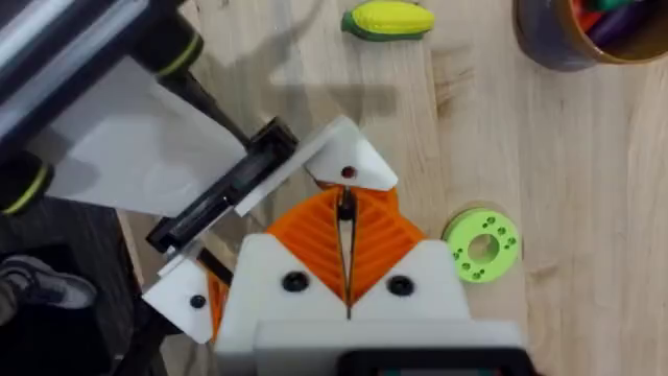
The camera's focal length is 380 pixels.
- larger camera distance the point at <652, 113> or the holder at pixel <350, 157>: The point at <652, 113>
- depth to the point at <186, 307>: 24.5 cm
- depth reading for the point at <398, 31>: 36.9 cm
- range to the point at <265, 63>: 38.7 cm
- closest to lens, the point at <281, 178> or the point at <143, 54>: The point at <143, 54>
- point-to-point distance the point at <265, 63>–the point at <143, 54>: 29.4 cm
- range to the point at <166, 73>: 11.2 cm
